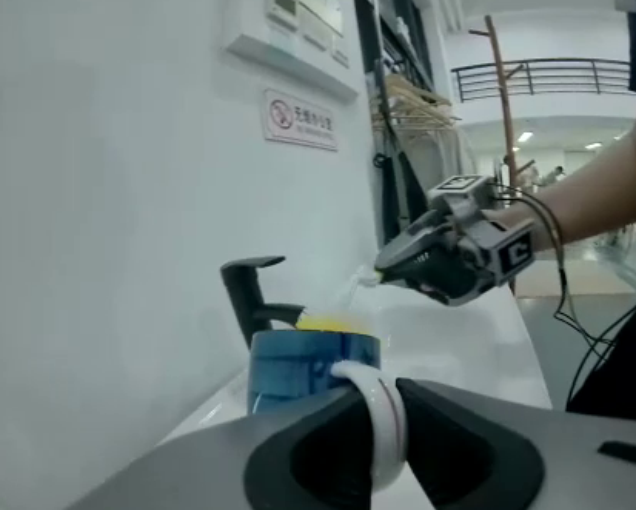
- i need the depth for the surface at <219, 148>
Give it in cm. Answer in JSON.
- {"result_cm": 37.0}
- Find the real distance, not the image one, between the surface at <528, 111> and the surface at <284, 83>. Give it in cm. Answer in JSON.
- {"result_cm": 496.6}
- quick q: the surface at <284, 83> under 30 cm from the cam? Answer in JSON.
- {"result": false}
